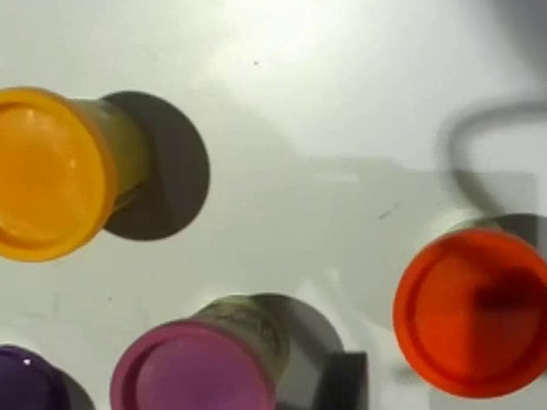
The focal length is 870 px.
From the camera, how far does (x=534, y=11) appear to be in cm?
28.0

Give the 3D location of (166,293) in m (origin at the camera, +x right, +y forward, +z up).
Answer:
(-0.038, 0.332, -0.033)

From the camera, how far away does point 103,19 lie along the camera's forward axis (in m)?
0.317

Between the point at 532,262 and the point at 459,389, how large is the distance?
44 millimetres

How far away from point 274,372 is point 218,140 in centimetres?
8.5

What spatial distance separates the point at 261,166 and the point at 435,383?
102mm

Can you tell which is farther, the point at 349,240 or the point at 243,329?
the point at 349,240

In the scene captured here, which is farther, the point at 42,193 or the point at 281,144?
the point at 281,144

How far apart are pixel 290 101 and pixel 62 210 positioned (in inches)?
3.23

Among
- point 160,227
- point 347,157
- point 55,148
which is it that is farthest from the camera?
point 160,227

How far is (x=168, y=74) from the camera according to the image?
1.034 feet

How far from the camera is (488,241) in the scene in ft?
0.807

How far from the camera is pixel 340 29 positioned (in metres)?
0.297

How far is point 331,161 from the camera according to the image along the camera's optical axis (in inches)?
12.06

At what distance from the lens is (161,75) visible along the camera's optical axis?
316 mm

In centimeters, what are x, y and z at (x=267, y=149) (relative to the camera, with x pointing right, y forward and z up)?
(-0.1, 31.1, 1.9)

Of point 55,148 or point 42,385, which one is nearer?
point 55,148

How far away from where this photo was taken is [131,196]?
310 millimetres

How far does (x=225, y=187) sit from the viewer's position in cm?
31.8

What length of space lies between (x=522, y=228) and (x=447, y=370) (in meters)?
0.066

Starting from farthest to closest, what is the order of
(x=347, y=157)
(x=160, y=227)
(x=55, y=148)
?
(x=160, y=227) → (x=347, y=157) → (x=55, y=148)

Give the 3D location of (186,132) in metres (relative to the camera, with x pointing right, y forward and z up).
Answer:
(-0.029, 0.318, 0.025)

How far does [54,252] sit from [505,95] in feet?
0.493
